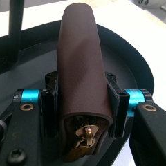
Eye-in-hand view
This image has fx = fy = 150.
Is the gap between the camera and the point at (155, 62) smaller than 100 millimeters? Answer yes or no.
No
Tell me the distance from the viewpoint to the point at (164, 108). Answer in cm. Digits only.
22.0
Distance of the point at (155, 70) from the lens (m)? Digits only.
0.272
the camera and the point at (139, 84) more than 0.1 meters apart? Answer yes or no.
Yes
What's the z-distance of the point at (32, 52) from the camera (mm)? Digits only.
187
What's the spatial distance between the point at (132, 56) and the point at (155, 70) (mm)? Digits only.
69
